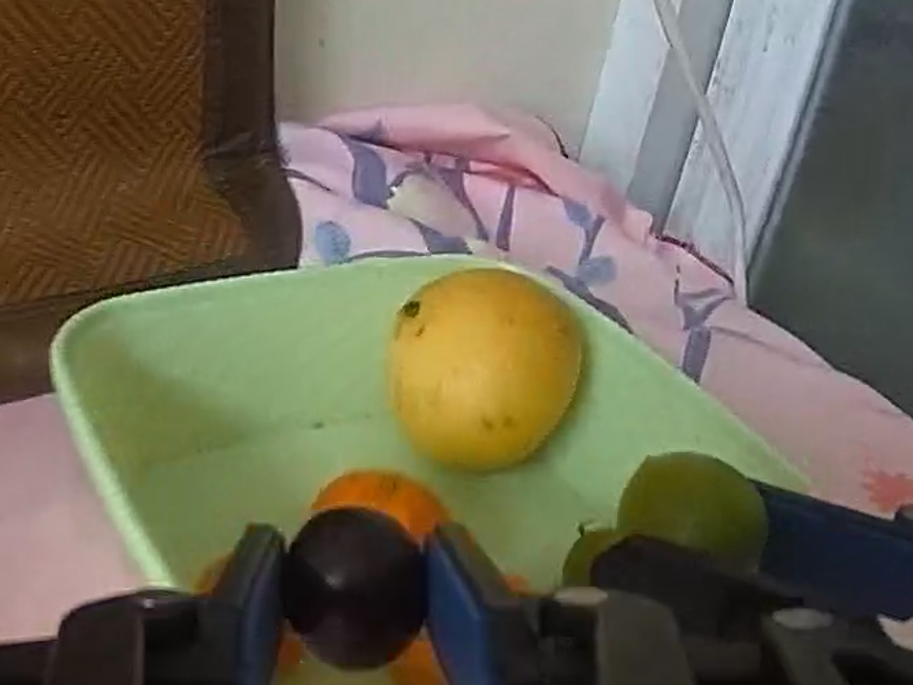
A straight line from the yellow fruit @ [483, 355] to the green bowl @ [210, 406] would be 8.8 centimeters long.
Along the camera's viewing axis, the yellow fruit @ [483, 355] is 29.9 centimeters out.
The yellow fruit @ [483, 355] is roughly 5.9 centimeters across.
